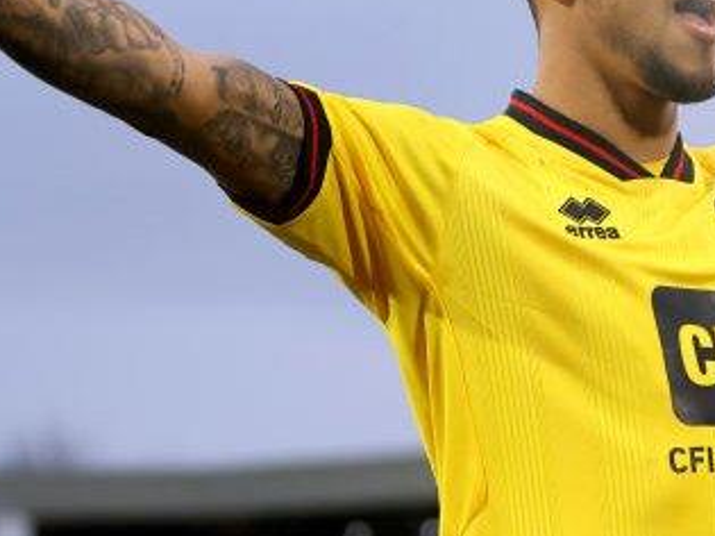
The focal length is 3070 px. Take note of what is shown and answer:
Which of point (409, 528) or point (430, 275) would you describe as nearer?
point (430, 275)

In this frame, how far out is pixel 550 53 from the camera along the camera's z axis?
462 cm

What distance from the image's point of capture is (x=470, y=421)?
428 cm

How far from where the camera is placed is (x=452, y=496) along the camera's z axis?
432cm

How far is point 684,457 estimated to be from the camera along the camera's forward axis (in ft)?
13.7

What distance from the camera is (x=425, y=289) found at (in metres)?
4.34

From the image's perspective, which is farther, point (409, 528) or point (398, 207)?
point (409, 528)

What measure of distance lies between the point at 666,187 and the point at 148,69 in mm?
812

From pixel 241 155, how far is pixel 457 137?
0.35 m

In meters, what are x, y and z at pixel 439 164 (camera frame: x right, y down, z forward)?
(0.11, -0.15, 4.33)

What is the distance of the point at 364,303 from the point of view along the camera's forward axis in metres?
4.48

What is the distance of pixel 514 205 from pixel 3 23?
0.76 metres

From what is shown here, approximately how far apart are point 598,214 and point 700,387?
30 centimetres

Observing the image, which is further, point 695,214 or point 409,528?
point 409,528

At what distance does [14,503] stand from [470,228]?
119ft

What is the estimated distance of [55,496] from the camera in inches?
1616

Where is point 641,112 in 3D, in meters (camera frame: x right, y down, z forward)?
(0.42, -0.23, 4.53)

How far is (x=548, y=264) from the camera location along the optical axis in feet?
14.0

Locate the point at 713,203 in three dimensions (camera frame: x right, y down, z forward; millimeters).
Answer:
(525, -96, 4518)

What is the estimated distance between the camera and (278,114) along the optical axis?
13.9ft

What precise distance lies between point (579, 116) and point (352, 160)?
0.43 m
